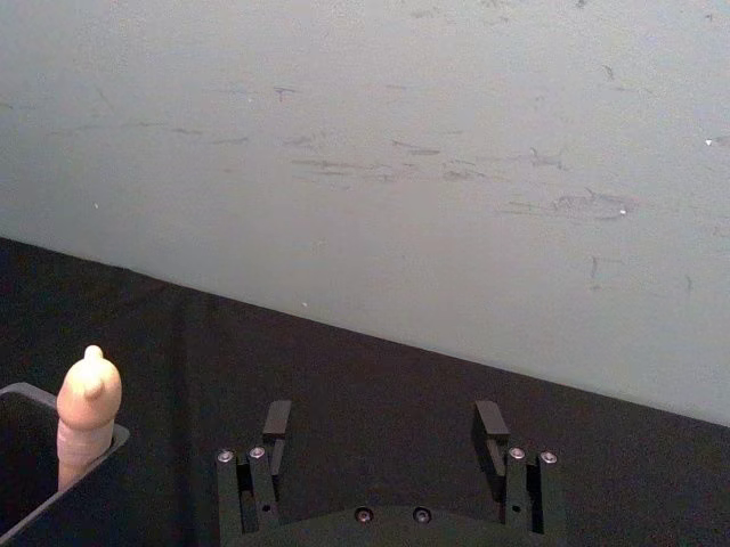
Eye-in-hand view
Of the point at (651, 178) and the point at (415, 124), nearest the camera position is the point at (651, 178).
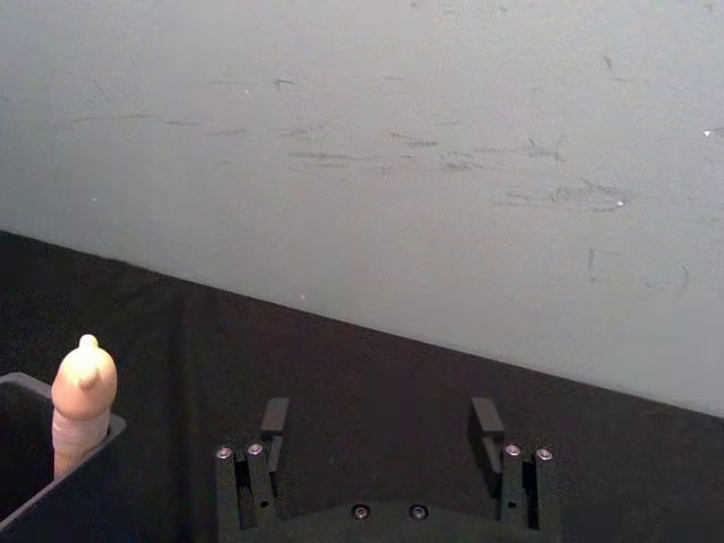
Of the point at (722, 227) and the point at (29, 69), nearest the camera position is the point at (722, 227).
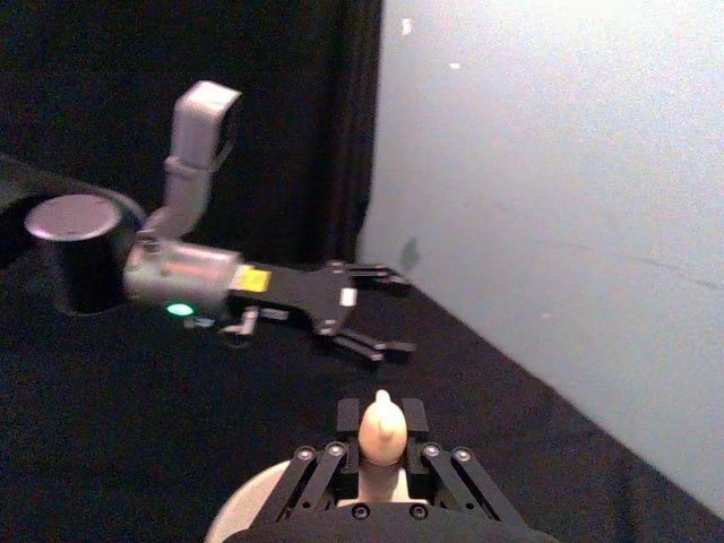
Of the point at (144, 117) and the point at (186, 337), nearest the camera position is the point at (186, 337).
